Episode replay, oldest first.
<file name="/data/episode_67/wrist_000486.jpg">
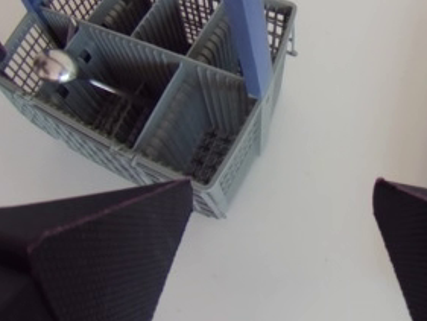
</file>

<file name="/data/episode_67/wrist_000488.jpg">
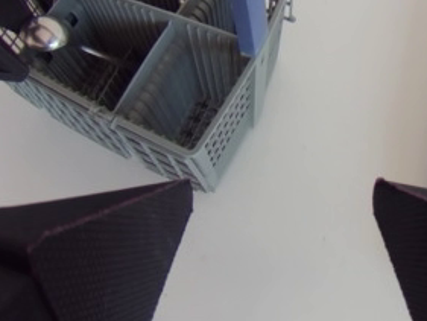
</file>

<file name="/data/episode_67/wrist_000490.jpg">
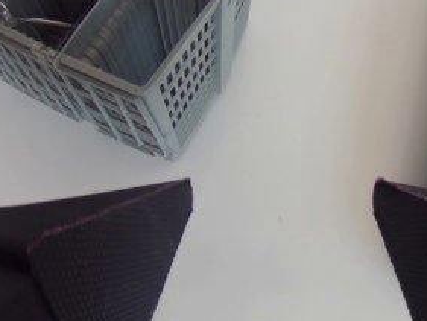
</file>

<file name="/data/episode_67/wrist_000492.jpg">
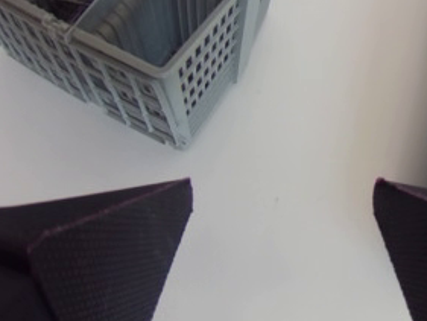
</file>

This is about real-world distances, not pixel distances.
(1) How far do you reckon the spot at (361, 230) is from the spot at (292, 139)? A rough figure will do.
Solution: 3 inches
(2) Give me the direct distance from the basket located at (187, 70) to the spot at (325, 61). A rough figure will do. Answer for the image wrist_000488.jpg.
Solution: 6 inches
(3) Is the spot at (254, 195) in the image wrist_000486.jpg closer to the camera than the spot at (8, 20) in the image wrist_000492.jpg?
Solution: no
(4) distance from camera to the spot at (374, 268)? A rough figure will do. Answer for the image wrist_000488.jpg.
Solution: 10 inches
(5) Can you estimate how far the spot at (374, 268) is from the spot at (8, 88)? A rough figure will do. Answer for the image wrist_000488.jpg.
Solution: 16 inches
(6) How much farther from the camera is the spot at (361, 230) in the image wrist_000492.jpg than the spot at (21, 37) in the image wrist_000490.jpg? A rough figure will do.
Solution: 3 inches
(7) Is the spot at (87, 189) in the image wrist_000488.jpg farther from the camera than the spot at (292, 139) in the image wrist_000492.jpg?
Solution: yes
